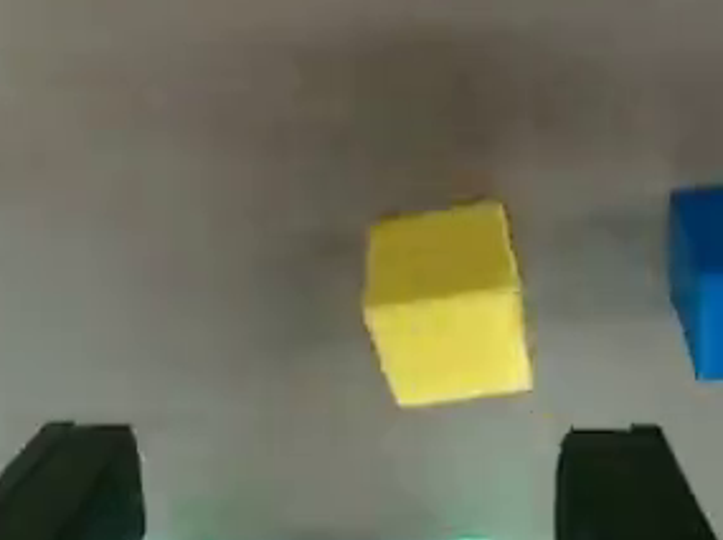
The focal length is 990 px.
How wide does the hand have to open to take the yellow cube at x=442, y=300? Report lengths in cm. Answer in JSON. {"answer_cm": 5.4}
